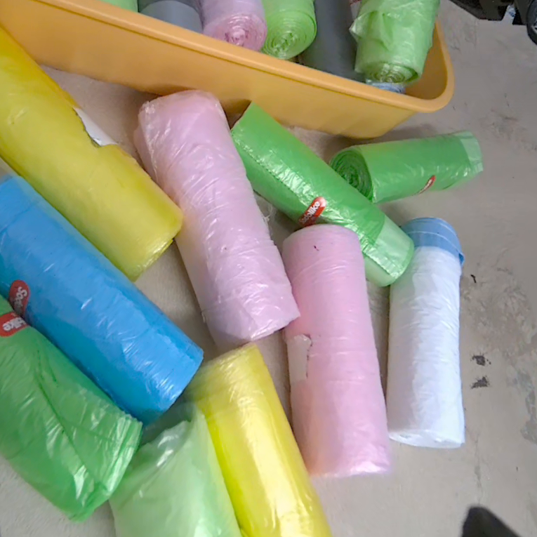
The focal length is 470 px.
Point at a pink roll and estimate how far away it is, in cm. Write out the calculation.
Pixel: (337, 397)
Edges: (287, 354), (375, 346)
Size in the image = sqrt((375 - 287)**2 + (354 - 346)**2) = 88 px
Physical size ~ 4.9 cm
Distance from the camera = focal length * physical size / size in the image = 470 * 4.9 / 88 = 26.2 cm
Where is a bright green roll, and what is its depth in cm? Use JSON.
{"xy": [393, 169], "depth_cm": 33.7}
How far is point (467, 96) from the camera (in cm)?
50.1
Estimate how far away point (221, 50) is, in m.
0.250
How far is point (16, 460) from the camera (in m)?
0.182
